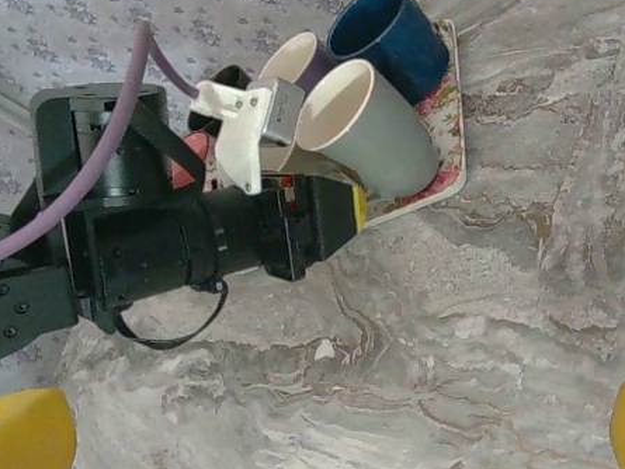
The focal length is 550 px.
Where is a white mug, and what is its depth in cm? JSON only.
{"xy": [356, 120], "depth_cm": 38.1}
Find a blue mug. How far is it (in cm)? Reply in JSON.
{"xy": [389, 45], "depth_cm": 46.6}
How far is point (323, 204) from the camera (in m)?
0.373
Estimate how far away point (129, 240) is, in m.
0.301
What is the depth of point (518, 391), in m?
0.330
